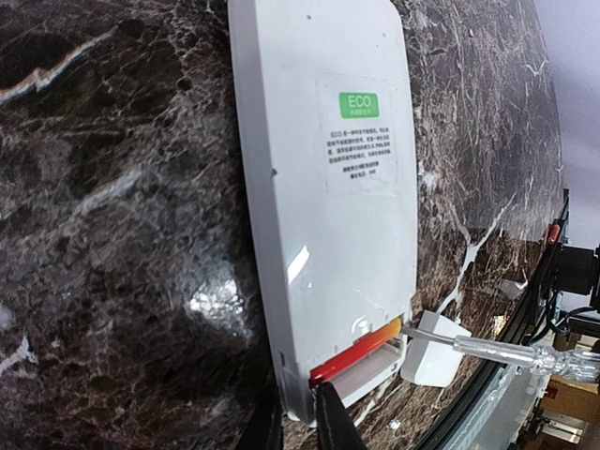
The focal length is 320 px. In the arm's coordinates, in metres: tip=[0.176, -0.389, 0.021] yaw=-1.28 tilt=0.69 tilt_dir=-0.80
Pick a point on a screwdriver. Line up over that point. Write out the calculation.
Screwdriver: pixel (548, 363)
Spot straight below the gripper: (284, 385)
Offset right in the picture ≈ 0.072 m
Offset up in the picture ≈ 0.001 m
Picture right, in the arm's axes = (cos(yaw), sin(yaw)) = (cos(-1.28), sin(-1.28)) = (0.287, -0.958)
Picture up, in the arm's axes = (-sin(yaw), cos(yaw)) = (0.958, 0.287)
Move = offset right · picture right + offset up · picture up = 0.072 · (0.287, -0.958) + 0.001 · (0.958, 0.287) = (0.022, -0.069) m
Goal = tip + move = (0.176, -0.389) + (0.022, -0.069) = (0.198, -0.458) m
Length of the move = √(0.022² + (-0.069)²) = 0.072 m
Lined up before the move (within 0.02 m)? 0.072 ≥ 0.02, so no
